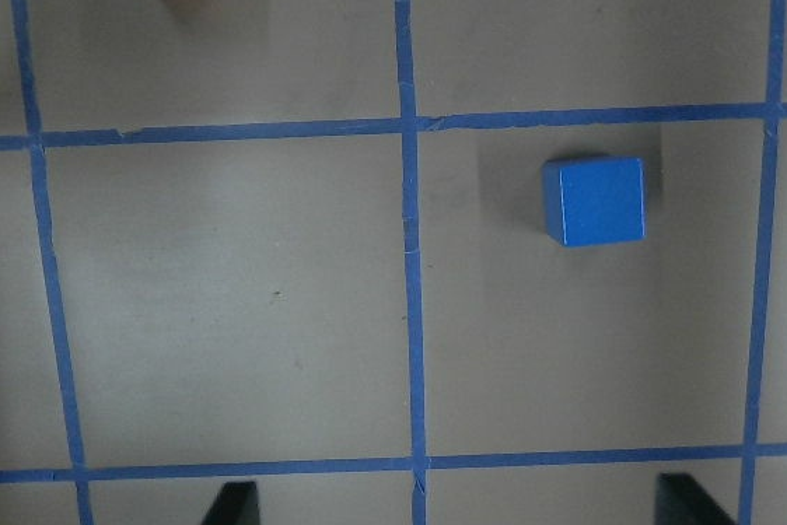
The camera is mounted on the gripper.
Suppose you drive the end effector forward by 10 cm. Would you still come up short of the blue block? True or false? True.
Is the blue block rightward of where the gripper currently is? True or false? True.
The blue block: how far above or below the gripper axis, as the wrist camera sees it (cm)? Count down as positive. -7.5
